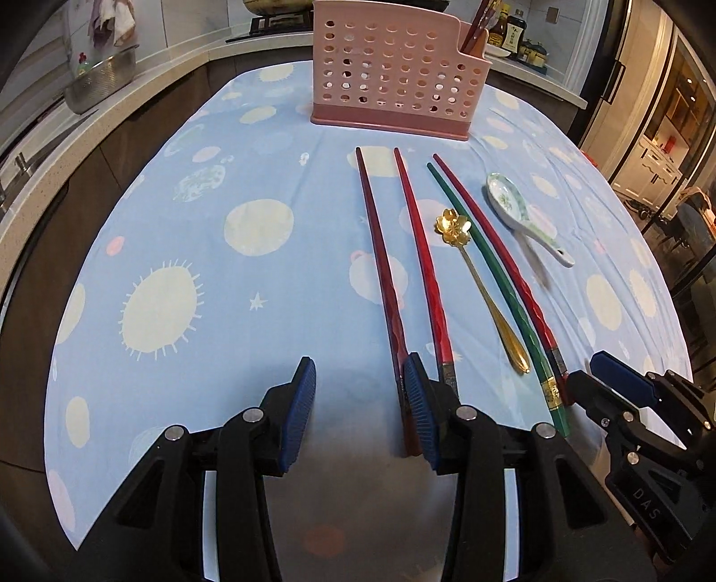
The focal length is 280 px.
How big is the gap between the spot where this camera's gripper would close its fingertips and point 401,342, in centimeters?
2.6

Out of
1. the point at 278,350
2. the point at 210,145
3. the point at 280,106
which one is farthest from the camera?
the point at 280,106

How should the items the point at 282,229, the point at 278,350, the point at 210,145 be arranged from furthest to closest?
the point at 210,145 > the point at 282,229 > the point at 278,350

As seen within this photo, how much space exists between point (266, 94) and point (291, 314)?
1.187 feet

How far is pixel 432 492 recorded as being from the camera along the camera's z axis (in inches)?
3.96

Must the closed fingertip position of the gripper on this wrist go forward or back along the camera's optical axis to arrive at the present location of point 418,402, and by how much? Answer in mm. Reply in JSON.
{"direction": "back", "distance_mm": 35}

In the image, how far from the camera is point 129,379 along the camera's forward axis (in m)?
0.112

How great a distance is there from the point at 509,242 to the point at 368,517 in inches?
7.89

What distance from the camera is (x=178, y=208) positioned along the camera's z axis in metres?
0.182

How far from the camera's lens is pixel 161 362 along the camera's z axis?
12.1cm

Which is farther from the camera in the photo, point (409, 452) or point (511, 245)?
point (511, 245)

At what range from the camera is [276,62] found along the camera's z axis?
0.579 m

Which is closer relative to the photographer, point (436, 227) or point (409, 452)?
point (409, 452)

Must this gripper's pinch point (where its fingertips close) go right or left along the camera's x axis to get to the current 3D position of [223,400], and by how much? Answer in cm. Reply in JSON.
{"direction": "left", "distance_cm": 6.6}

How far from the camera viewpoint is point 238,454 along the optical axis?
0.060 metres

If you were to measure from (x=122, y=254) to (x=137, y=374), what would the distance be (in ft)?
0.340

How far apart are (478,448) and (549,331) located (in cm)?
12.6

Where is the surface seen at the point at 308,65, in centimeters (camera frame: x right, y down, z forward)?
(-8.8, -39.8, 36.2)

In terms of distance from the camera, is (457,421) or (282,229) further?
(282,229)

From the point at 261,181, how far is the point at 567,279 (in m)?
0.260

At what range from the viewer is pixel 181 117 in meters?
0.498

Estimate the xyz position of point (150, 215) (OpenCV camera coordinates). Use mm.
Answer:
(-176, -64, 178)

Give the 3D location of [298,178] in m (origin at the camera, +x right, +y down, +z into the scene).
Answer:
(-0.048, -0.089, 0.203)

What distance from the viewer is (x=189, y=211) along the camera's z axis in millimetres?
180

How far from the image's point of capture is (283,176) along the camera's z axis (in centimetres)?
20.5

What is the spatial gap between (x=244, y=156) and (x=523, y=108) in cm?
55.6

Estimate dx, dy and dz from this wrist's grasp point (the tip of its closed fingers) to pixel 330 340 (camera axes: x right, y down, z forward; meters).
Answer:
(-0.014, -0.009, 0.008)
